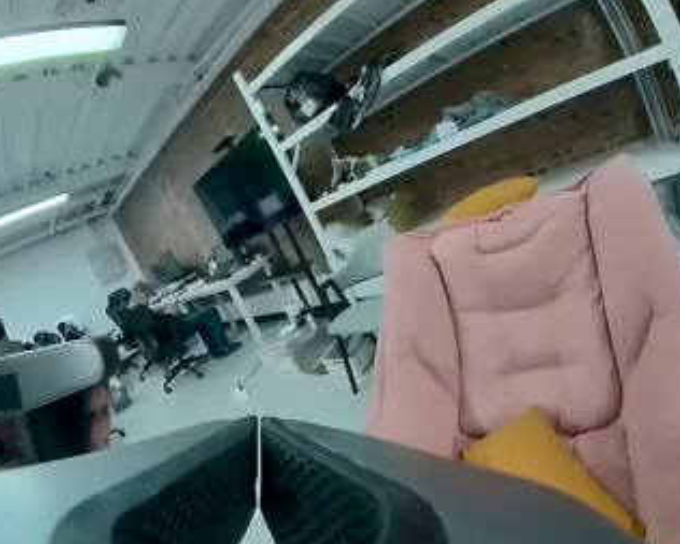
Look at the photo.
Looking through the camera, the spot at pixel <164, 291> is about 3.8 m away.
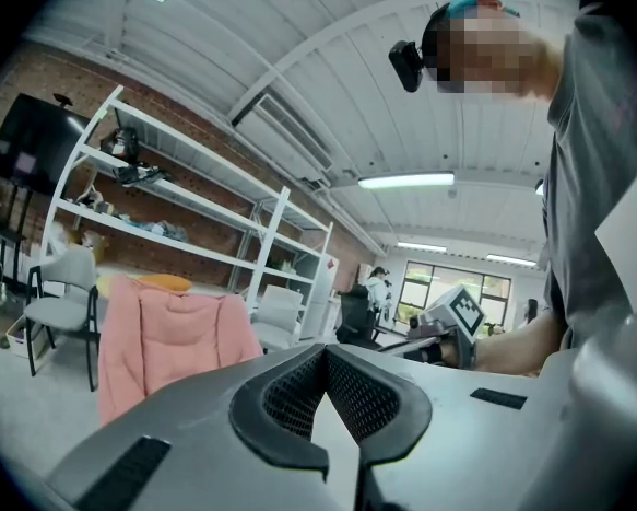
Looking through the camera, the spot at pixel <239, 274> is about 2.2 m away.
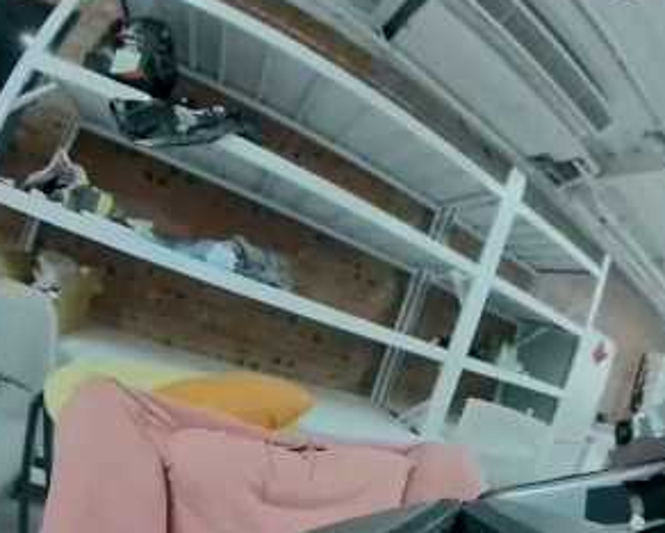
Looking through the camera, the spot at pixel <529, 187> is about 2.5 m away.
